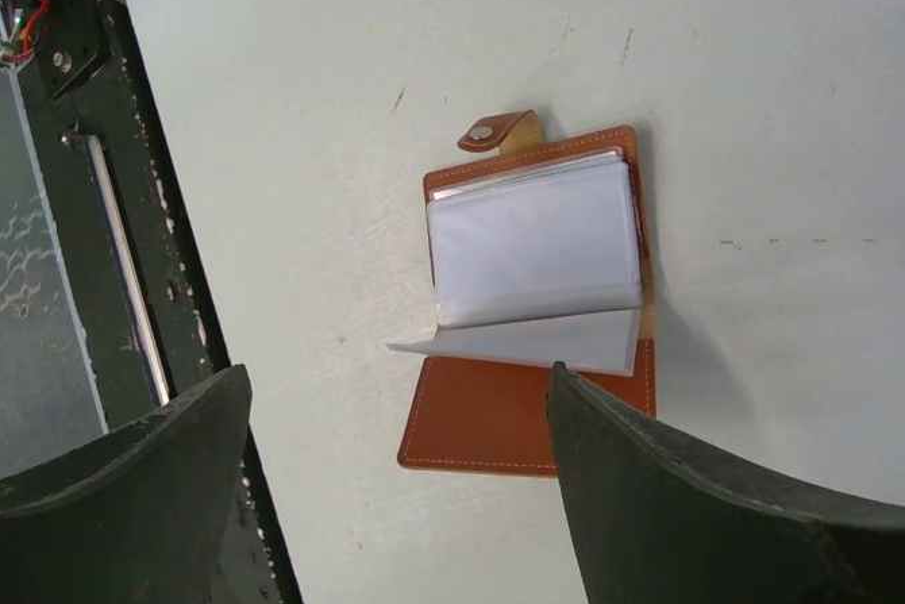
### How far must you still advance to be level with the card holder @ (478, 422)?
The card holder @ (478, 422): 41 mm.

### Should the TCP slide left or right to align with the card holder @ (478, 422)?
The answer is right.

